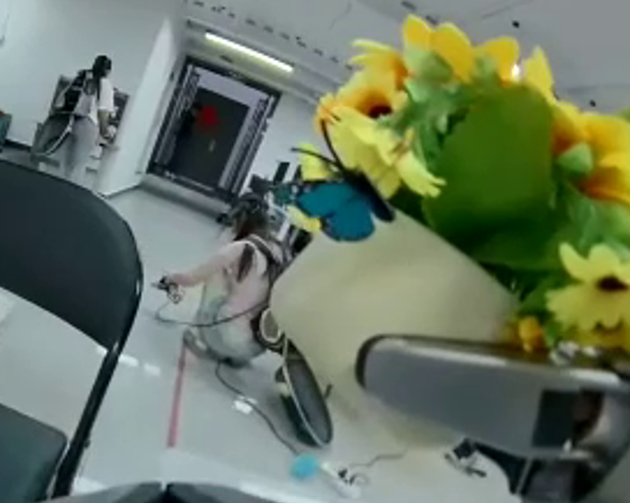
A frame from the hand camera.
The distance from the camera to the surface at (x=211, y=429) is 3.9 ft.
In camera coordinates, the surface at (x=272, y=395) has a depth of 5.5 ft.
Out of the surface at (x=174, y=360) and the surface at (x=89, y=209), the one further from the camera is the surface at (x=174, y=360).
